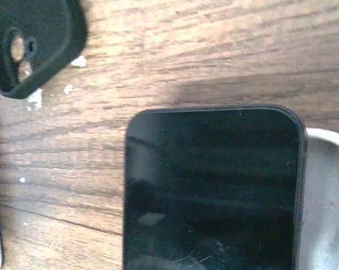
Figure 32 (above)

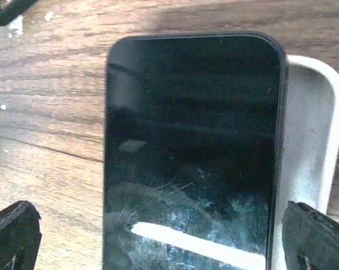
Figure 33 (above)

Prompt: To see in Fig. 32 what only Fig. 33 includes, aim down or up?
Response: Down

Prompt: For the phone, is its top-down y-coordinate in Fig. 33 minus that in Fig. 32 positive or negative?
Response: Negative

